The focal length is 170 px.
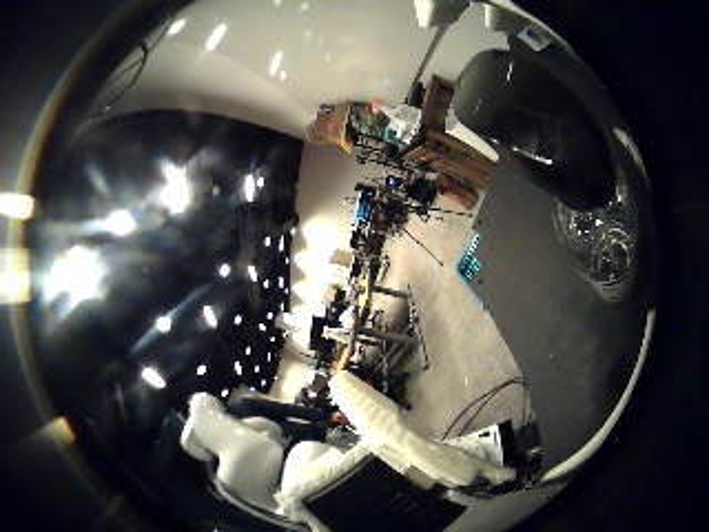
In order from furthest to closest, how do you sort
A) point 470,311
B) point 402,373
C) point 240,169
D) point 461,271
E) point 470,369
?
point 240,169
point 402,373
point 470,311
point 470,369
point 461,271

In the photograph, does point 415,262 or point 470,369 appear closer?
point 470,369

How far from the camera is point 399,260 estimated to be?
3.384m

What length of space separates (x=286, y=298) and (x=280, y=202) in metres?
3.820

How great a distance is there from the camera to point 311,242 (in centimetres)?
596.9

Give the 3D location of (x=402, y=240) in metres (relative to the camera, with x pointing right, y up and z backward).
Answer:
(1.056, 0.492, -3.518)

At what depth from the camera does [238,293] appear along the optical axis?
3964mm

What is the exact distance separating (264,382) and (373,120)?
8.399m

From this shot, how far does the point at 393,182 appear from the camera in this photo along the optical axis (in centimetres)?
368.0

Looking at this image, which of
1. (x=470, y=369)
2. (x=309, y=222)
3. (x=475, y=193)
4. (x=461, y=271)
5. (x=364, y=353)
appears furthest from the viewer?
(x=309, y=222)

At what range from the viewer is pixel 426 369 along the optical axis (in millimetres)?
1483

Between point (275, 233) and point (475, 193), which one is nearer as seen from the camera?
point (475, 193)

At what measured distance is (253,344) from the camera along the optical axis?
4.839 metres

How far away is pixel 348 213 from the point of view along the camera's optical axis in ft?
17.715

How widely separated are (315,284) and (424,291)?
492.9 centimetres

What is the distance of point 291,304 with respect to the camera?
6814 millimetres

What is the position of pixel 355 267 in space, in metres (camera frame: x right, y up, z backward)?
(0.061, -0.101, -4.345)

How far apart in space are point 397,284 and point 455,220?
1723mm

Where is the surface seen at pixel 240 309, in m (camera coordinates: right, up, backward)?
(-3.215, -1.311, -4.112)

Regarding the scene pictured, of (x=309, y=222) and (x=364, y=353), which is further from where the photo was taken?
(x=309, y=222)

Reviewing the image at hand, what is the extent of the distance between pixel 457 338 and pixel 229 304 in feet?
15.783

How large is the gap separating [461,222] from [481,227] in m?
1.598

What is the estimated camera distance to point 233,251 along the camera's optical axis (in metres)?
3.566
